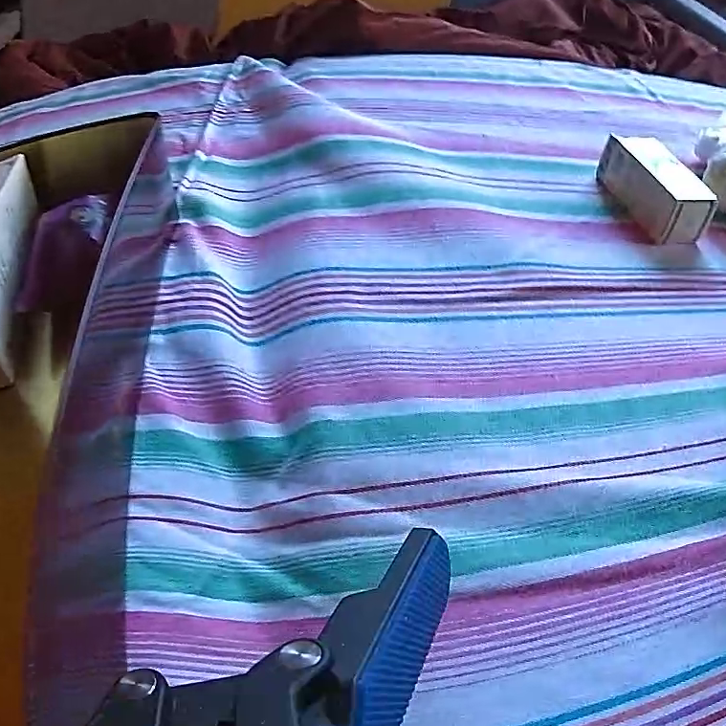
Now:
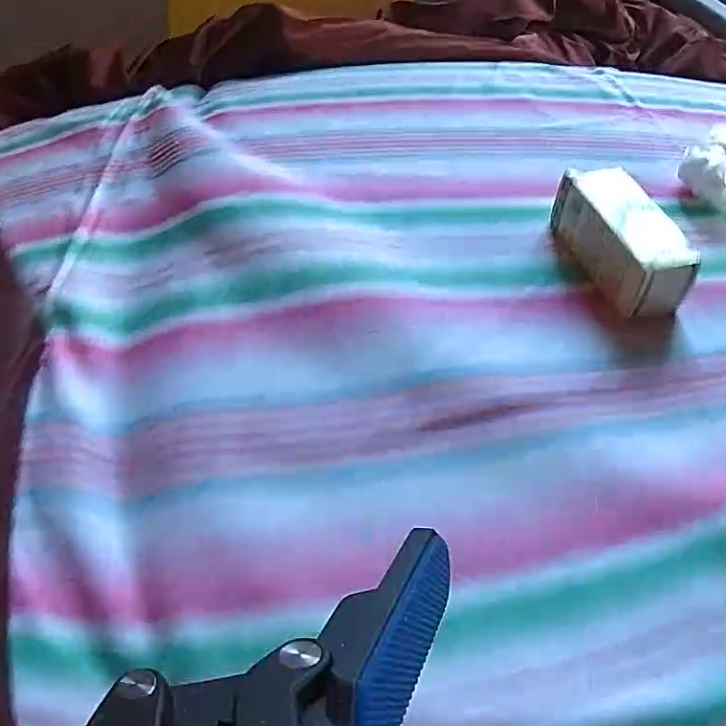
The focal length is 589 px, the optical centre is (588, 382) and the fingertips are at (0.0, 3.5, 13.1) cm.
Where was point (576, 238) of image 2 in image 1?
[617, 184]
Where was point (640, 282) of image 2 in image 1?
[670, 214]
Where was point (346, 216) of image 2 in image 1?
[434, 157]
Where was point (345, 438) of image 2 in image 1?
[452, 294]
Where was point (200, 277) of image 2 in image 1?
[315, 189]
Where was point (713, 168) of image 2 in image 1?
[723, 145]
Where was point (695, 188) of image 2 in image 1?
[709, 164]
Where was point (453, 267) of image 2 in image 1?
[523, 197]
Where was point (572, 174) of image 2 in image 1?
[616, 136]
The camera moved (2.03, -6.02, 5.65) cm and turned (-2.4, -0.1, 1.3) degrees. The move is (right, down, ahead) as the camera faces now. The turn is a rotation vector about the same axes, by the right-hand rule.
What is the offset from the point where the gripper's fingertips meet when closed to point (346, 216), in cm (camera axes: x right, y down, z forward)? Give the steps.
In image 1: (434, 157)
Lens distortion: too large to triangulate
Depth by eye ≈ 23.6 cm
Right of the camera ≈ -10.6 cm
Down from the camera ≈ -7.3 cm
From the fingertips = (right, down, depth) − fingertips = (-10.6, -7.3, 23.6) − (0.0, 3.5, 13.1) = (-10.6, -10.8, 10.5) cm
Would the fingertips close on that exact spot? no
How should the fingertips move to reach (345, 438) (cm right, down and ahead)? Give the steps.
In image 1: (452, 294)
Lens distortion: large, but it mostly cancels out here
With the camera's turn undone = (452, 294) rotated by (2.4, 0.1, -1.3) degrees = (450, 272)
Disparity in y = 272 − 438 = -166 px
Pixels from centre = 272 − 382 = -110 px
Depth = (focal length × move down − pixels from centre × move ahead) ÷ disparity = (589 × (-6.02) − (-110) × 5.65) ÷ (-166) = (-3545.78 − (-621.5)) ÷ (-166) = -2924.28 ÷ (-166) = 17.6 cm
Right of the camera ≈ -7.8 cm
Down from the camera ≈ 1.8 cm
From the fingertips = (right, down, depth) − fingertips = (-7.8, 1.8, 17.6) − (0.0, 3.5, 13.1) = (-7.8, -1.7, 4.5) cm
Would the fingertips close on that exact spot? no
